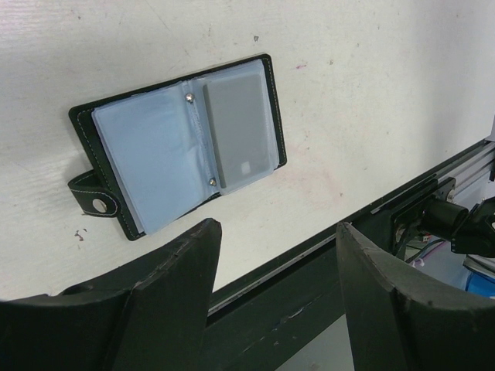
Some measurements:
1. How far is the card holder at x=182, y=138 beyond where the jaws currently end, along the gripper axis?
4.3 inches
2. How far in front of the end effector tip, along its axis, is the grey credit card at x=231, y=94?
5.5 inches
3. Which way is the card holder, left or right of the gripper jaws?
left
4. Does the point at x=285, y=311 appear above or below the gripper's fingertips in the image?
below
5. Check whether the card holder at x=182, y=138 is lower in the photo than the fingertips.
no
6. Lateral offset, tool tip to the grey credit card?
left by 1.6 inches
